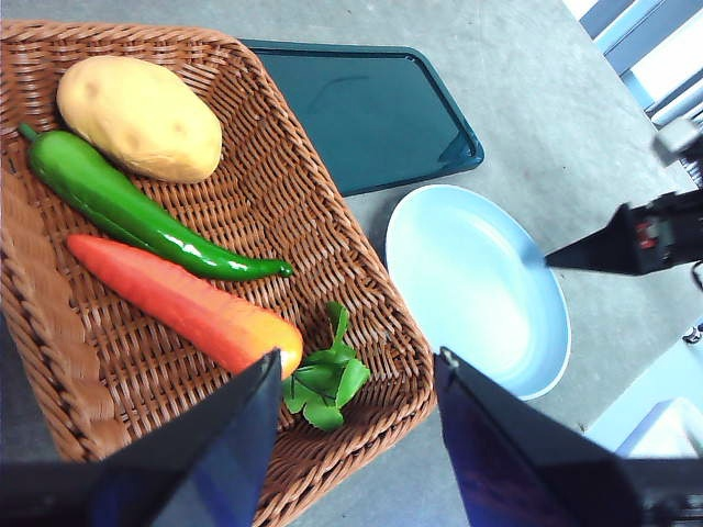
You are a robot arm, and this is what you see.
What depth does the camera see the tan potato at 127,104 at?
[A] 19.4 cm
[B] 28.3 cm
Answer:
B
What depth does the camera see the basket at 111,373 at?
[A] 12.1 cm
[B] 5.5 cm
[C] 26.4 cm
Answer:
C
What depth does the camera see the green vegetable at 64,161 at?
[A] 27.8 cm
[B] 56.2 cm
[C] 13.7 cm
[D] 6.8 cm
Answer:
A
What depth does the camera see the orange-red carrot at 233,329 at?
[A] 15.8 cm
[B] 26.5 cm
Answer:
B
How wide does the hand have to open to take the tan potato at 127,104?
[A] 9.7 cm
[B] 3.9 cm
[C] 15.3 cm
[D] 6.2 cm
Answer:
D
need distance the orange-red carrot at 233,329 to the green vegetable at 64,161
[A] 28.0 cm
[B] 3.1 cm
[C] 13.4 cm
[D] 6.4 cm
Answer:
C
